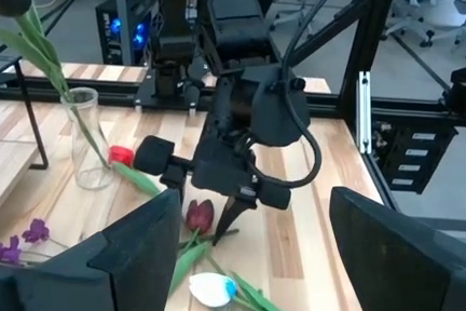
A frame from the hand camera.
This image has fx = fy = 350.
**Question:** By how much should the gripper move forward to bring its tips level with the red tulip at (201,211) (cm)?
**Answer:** Approx. 29.7 centimeters

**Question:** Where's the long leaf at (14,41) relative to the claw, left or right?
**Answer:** Left

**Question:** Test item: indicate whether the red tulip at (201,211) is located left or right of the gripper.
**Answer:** Left

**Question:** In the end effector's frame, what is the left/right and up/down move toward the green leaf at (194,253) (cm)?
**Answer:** 4.9 centimeters to the left / 21.1 centimeters down

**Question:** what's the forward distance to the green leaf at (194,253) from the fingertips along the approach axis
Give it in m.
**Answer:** Approx. 0.250 meters

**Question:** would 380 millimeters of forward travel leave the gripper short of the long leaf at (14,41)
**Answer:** No

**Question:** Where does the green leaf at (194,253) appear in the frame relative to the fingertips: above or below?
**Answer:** Below

